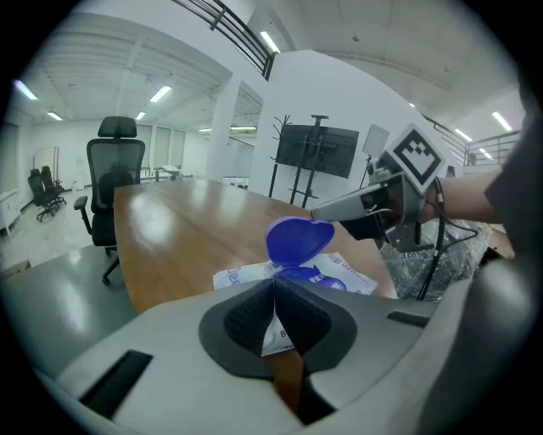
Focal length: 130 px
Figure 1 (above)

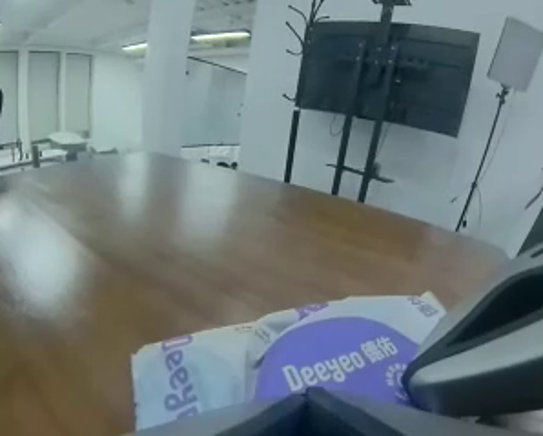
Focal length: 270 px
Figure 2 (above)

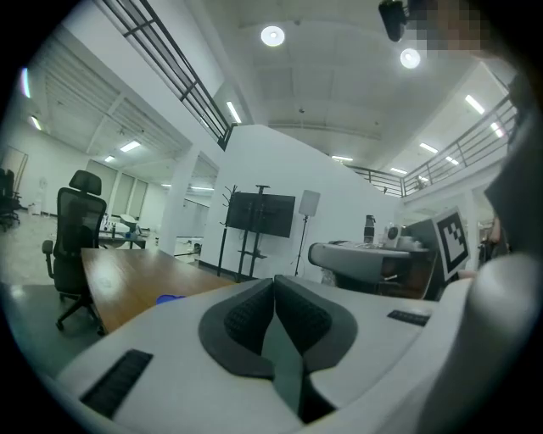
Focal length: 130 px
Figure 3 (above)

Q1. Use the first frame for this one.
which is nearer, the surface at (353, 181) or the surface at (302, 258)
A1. surface at (302, 258)

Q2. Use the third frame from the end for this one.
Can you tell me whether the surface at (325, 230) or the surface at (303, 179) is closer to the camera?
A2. surface at (325, 230)

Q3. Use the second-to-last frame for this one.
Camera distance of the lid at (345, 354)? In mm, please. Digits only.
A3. 129

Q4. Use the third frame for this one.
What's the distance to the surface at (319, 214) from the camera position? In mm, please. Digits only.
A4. 2288

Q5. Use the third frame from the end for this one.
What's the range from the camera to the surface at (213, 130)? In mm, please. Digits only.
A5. 1643

